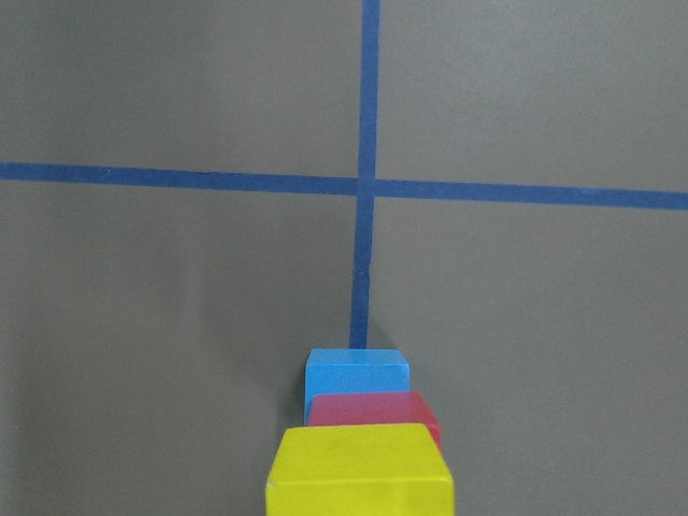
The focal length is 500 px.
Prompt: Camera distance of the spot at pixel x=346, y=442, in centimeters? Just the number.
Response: 16.4

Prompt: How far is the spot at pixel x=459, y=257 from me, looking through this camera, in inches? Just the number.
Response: 11.1

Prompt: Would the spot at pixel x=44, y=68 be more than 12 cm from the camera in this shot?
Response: yep

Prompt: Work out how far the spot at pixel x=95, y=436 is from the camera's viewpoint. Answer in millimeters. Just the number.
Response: 283

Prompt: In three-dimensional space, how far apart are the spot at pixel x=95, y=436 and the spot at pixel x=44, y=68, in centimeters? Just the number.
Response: 21.4

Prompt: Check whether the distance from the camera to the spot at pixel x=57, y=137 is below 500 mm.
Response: yep

